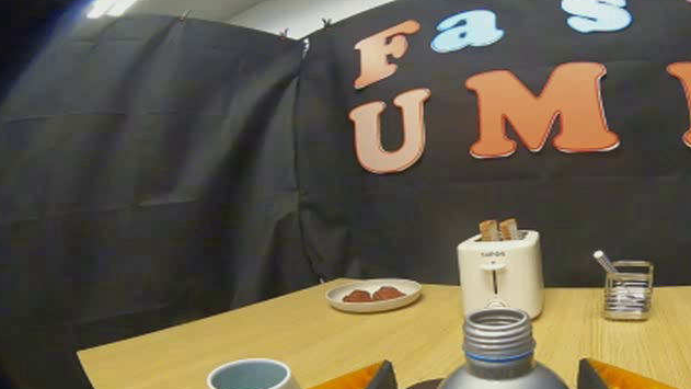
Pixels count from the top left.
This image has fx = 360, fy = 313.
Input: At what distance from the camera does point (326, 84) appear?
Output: ~126.9 centimetres
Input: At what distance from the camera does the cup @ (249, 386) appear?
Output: ~27.7 centimetres
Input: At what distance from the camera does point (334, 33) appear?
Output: ~129.7 centimetres
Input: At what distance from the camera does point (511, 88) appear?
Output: ~86.0 centimetres
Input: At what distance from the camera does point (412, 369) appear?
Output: ~38.7 centimetres
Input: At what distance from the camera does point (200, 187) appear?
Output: ~104.8 centimetres
